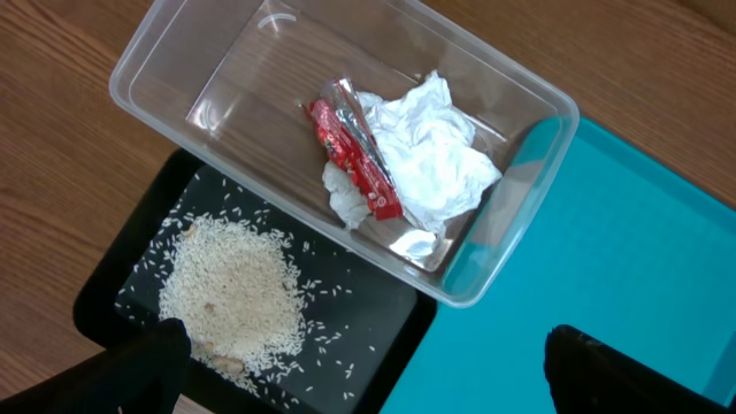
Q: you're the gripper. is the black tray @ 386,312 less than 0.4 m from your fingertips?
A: yep
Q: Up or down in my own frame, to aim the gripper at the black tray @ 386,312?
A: down
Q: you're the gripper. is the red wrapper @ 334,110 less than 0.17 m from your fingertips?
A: nope
